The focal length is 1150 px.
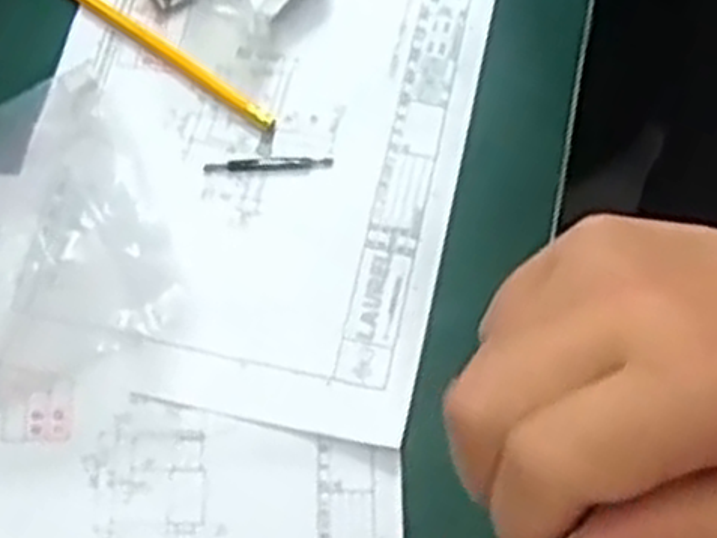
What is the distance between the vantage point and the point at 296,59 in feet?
1.88

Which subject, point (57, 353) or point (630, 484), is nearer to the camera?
point (630, 484)

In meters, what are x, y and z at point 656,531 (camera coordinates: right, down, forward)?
(0.062, 0.055, 0.247)

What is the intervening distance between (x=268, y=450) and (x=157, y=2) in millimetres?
234

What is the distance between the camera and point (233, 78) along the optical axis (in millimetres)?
569

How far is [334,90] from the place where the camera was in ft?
1.86

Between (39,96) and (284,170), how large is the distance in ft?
0.40

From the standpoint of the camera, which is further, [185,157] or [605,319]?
[185,157]

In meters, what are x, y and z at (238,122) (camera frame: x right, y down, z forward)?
(-0.059, -0.072, 0.562)

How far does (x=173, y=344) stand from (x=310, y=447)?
0.257 ft

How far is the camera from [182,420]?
1.684 feet

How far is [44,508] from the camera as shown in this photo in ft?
1.64

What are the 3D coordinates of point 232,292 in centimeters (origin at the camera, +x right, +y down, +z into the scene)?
(-5.9, 1.1, 53.4)

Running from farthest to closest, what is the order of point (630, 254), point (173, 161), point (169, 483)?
point (173, 161), point (169, 483), point (630, 254)

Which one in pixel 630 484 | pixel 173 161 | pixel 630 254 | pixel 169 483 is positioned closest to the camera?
pixel 630 484

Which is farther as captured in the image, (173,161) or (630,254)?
(173,161)

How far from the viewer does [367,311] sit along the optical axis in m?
0.53

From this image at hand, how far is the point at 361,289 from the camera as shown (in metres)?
0.53

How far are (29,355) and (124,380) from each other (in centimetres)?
4.6

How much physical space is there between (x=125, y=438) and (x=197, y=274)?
0.08m

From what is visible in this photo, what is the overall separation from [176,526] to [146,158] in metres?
0.18

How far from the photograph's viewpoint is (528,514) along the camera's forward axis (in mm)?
244

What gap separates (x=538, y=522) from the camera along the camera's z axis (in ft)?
0.80
